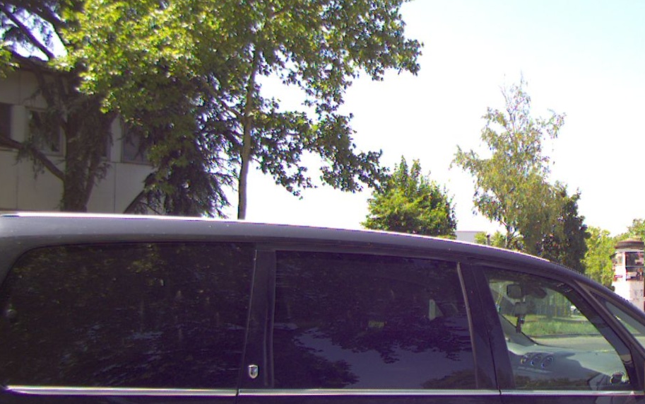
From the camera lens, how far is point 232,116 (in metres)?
19.3

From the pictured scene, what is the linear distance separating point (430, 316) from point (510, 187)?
3440 cm

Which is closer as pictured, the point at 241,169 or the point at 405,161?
the point at 241,169

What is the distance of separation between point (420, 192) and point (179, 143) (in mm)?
14863

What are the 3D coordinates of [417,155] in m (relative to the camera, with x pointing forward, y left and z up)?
(35.41, -4.85, 2.27)

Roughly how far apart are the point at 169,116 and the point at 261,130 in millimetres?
2385

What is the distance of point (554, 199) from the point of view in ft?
122

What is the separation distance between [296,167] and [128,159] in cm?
936

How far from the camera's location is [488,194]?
39848 mm

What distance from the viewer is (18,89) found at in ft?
85.7

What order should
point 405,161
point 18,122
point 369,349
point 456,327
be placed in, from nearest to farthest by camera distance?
point 369,349, point 456,327, point 18,122, point 405,161

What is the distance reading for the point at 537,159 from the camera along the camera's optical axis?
40.5 metres

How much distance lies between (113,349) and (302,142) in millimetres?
17163

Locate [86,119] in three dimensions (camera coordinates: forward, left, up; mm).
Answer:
(22854, 6968, 2313)

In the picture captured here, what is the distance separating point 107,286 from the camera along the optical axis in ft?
7.81

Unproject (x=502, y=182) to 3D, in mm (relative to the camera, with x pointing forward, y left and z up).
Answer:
(38142, -10078, 1065)

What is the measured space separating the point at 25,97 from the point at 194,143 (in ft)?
27.6

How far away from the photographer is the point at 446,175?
136ft

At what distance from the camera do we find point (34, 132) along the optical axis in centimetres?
2731

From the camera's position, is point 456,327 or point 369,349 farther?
point 456,327

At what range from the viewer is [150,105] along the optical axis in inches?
741

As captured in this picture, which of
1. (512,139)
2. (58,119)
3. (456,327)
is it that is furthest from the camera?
(512,139)

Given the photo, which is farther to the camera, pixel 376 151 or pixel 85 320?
pixel 376 151
